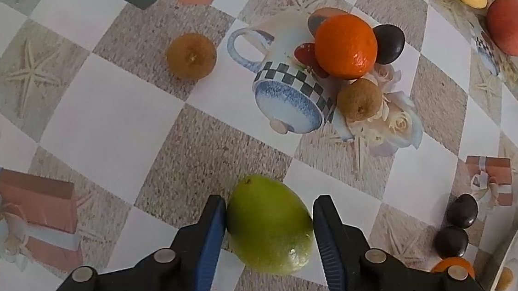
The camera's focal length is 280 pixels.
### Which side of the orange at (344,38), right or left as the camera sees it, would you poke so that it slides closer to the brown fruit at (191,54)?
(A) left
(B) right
B

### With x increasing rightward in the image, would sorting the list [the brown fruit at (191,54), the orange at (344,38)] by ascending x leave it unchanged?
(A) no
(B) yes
B

